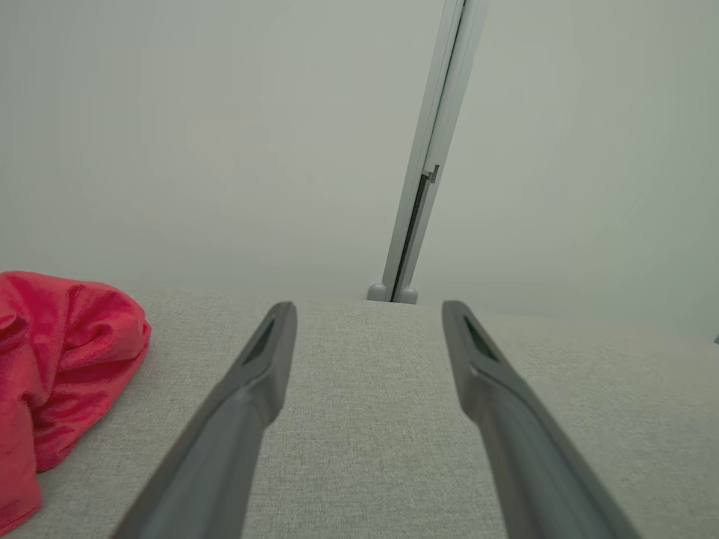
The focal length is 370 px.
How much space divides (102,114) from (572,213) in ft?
2.892

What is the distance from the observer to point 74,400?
0.213 metres

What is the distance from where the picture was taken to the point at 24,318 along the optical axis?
0.608 feet

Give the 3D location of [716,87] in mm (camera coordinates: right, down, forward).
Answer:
(694, -357, 666)

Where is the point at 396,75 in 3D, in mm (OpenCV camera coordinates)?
(62, -322, 622)

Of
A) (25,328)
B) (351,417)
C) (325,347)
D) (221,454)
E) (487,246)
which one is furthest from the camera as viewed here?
(487,246)

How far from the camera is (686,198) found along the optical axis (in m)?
0.765

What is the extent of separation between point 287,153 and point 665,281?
93.4cm

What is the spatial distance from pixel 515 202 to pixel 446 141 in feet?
0.640

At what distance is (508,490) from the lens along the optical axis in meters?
0.060

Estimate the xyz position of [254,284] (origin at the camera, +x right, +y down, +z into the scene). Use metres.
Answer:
(-0.211, 0.030, 0.752)

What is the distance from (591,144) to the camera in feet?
2.297

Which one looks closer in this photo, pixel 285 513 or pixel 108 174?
pixel 285 513

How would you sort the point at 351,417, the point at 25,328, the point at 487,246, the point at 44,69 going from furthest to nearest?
the point at 487,246 > the point at 44,69 > the point at 351,417 > the point at 25,328

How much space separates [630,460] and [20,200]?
0.913 m

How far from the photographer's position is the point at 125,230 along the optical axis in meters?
0.683

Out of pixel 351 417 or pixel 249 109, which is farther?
pixel 249 109

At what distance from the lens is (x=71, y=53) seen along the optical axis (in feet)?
1.820

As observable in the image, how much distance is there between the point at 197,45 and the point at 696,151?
0.962 metres

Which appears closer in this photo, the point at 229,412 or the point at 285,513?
the point at 229,412

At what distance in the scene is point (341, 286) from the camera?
31.00 inches

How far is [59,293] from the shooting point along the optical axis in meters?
0.212

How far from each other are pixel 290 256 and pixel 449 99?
0.414m
